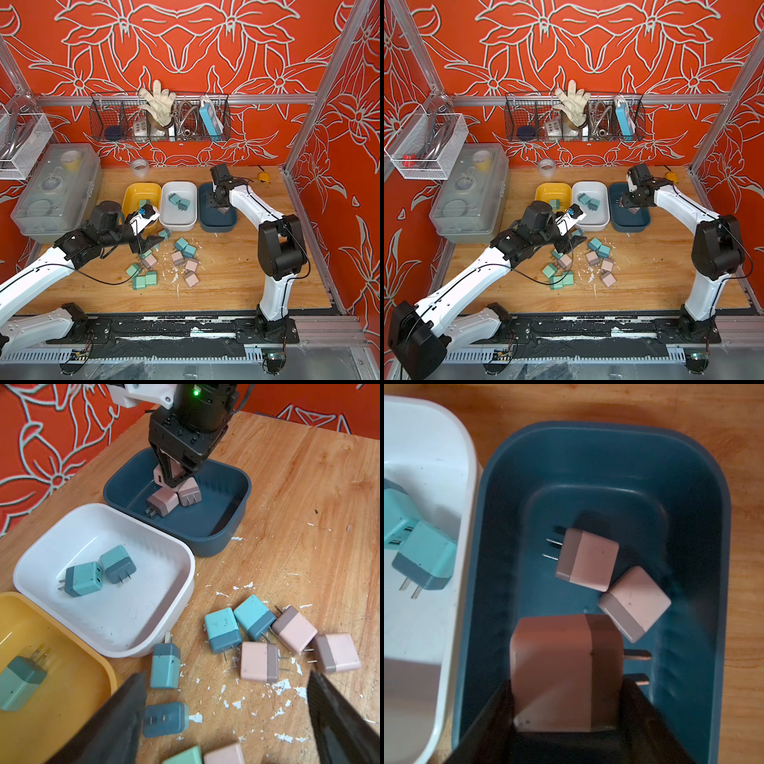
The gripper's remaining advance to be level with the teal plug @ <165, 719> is 7.6 cm.
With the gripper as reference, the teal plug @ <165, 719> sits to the left.
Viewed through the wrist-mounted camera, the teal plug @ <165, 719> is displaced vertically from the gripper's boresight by 16.2 cm down.
